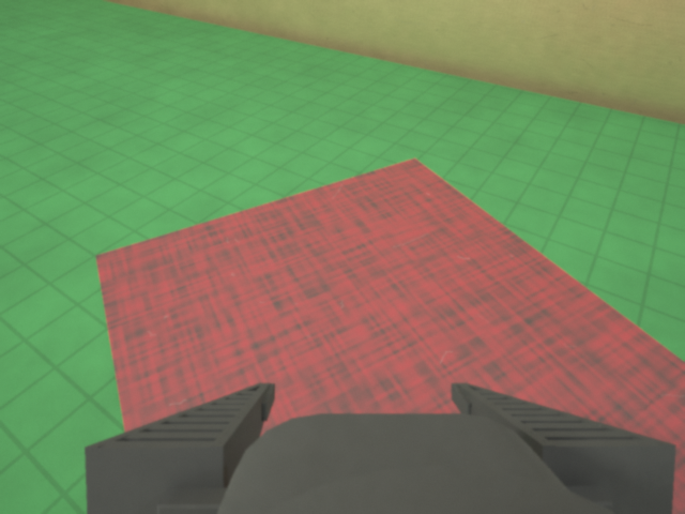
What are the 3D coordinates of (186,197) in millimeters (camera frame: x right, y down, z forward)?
(-131, -50, 352)

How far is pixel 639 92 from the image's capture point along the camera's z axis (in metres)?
0.467

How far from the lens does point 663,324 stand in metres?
0.252

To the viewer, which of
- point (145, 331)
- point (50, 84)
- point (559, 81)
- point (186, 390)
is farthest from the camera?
point (50, 84)

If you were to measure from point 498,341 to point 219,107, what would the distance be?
15.71 inches

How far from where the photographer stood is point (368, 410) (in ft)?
0.696

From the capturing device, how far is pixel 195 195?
13.93 inches

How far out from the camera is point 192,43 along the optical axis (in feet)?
2.158

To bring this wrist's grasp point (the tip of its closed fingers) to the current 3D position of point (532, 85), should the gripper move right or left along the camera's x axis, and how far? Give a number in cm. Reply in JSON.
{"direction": "right", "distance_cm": 23.0}

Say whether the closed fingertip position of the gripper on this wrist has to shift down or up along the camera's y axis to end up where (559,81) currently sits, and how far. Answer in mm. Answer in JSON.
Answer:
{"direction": "up", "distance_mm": 257}

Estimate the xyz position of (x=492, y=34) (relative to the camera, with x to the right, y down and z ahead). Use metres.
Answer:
(0.185, -0.274, 0.517)

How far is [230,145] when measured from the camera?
417 mm

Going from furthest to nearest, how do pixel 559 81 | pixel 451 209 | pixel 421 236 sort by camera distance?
pixel 559 81
pixel 451 209
pixel 421 236

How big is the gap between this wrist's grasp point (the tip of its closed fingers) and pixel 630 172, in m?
0.361

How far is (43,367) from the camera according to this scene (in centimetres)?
23.3

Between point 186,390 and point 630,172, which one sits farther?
point 630,172

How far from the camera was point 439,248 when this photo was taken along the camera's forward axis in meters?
0.301

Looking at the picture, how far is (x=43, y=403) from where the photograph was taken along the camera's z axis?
0.713ft

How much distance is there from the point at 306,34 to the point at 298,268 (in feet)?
1.722

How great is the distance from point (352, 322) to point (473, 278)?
8.9cm

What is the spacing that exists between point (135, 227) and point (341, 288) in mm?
172

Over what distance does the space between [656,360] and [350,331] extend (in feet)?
0.560

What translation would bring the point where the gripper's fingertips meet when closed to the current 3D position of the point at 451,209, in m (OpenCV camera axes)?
(0.080, -0.085, 0.189)

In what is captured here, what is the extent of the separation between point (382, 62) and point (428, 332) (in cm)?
46.5

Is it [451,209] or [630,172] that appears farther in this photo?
[630,172]

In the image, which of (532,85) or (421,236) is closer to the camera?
(421,236)

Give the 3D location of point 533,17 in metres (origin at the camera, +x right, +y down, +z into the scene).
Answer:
(0.220, -0.275, 0.483)
